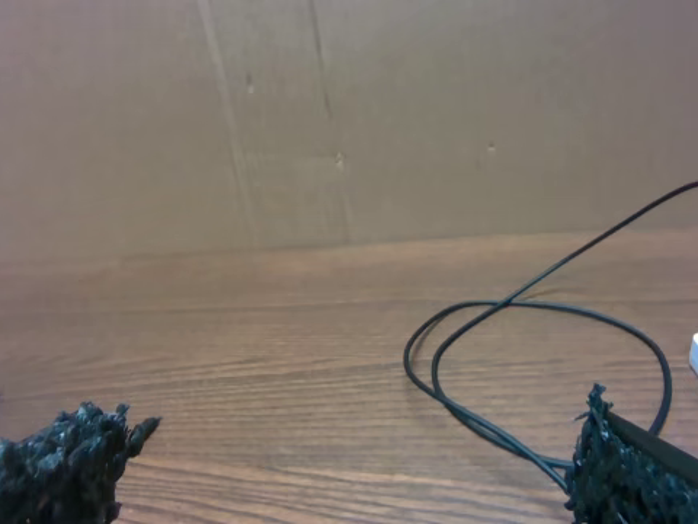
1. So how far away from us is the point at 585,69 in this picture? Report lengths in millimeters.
Around 509 millimeters.
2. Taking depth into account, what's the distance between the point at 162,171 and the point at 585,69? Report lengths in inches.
About 22.1 inches, straight-line.
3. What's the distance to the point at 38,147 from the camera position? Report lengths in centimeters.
71.1 centimeters from the camera.
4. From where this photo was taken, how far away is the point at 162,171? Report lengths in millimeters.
Somewhere near 681 millimeters.
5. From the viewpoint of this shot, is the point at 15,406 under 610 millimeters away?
yes
